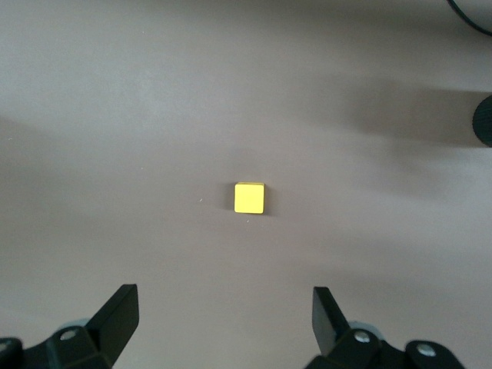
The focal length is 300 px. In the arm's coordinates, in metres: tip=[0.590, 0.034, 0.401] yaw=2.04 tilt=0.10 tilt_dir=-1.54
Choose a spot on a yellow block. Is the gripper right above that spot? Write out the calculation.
Yellow block: pixel (250, 192)
Spot straight below the gripper: (258, 204)
Offset right in the picture ≈ -0.014 m
Offset up in the picture ≈ 0.021 m
Picture right, in the arm's axes = (cos(yaw), sin(yaw)) = (cos(2.04), sin(2.04)) = (-0.452, 0.892)
Picture up, in the arm's axes = (-sin(yaw), cos(yaw)) = (-0.892, -0.452)
Move = offset right × picture right + offset up × picture up = -0.014 × (-0.452, 0.892) + 0.021 × (-0.892, -0.452) = (-0.012, -0.022) m
Goal = tip + move = (0.590, 0.034) + (-0.012, -0.022) = (0.578, 0.012) m
Distance to move = √((-0.012)² + (-0.022)²) = 0.025 m
Lined up (within 0.02 m)? 0.025 ≥ 0.02, so no
